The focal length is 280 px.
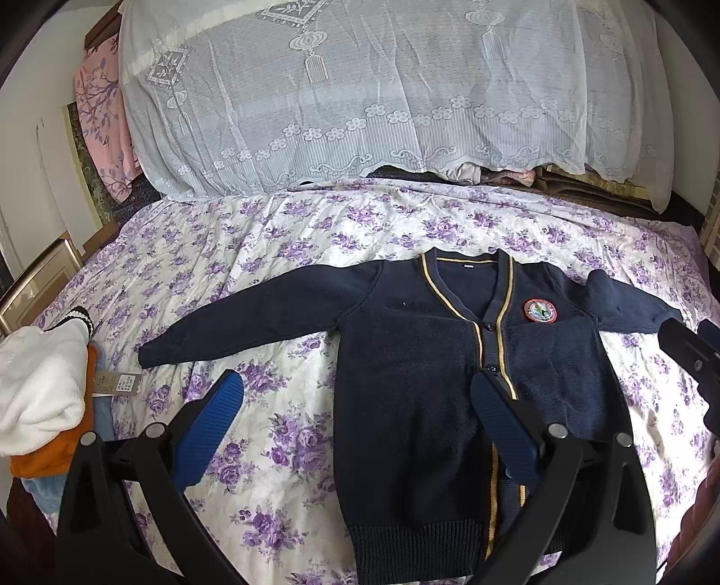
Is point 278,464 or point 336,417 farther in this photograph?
point 336,417

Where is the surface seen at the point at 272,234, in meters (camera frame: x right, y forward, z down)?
(-0.170, 0.537, -0.124)

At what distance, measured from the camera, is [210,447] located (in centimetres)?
7.5

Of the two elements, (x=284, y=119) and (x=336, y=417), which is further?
(x=284, y=119)

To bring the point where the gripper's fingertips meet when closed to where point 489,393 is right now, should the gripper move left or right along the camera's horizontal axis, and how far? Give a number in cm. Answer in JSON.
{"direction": "right", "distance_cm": 5.0}

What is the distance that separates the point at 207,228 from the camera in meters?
0.63

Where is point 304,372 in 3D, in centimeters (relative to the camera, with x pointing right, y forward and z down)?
(-5.7, 29.1, 8.4)

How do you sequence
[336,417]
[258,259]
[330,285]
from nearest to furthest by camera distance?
[336,417]
[330,285]
[258,259]

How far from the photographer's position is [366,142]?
648 millimetres

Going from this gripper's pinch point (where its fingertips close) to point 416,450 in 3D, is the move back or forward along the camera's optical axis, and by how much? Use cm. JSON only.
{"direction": "forward", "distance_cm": 8.2}

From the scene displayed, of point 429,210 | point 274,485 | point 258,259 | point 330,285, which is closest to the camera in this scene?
point 274,485

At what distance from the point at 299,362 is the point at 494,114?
676 mm

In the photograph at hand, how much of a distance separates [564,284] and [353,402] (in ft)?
1.20

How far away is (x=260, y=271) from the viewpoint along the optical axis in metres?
0.44

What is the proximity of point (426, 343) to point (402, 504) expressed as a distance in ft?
0.57

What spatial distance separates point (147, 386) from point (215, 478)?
0.561ft

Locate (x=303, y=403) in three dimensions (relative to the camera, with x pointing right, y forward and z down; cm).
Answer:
(-5.5, 26.5, 11.0)

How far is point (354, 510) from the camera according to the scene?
0.18 metres

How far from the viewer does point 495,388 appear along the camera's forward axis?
0.291ft

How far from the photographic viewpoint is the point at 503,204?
510 mm

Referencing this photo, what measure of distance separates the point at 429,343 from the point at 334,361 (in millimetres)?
110

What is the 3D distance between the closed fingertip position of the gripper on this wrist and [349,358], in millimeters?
172

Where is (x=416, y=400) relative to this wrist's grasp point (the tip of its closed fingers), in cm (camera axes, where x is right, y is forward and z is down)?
(5.8, 12.1, 6.7)

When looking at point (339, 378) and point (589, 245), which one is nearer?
point (339, 378)

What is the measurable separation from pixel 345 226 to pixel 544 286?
0.37m

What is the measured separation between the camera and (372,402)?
0.845ft

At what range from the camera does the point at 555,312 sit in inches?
12.16
